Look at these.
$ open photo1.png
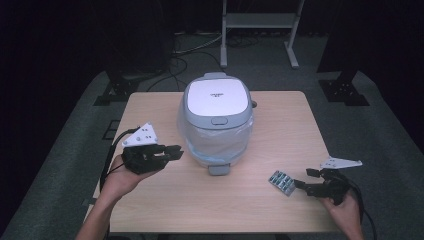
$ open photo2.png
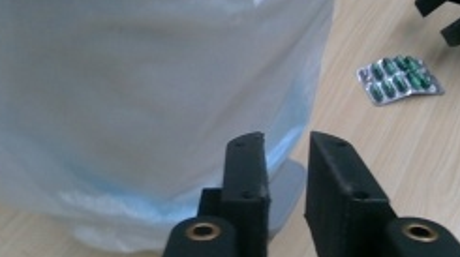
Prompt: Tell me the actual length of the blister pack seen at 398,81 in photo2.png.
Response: 73 mm

